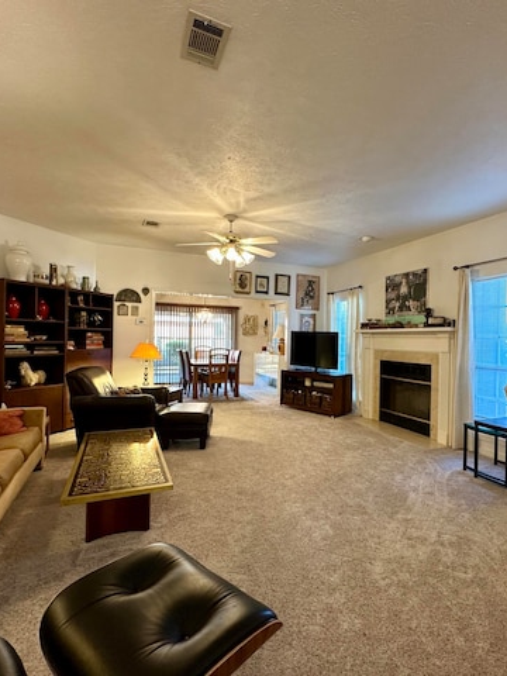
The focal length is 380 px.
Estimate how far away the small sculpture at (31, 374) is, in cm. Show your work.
Opposite edges: (19, 374), (46, 374)
Real size ≈ 31.0 cm
Size in the image = 46 - 19 = 27 px
Distance = focal length × real size / size in the image = 380 × 31.0 / 27 = 436.3 cm
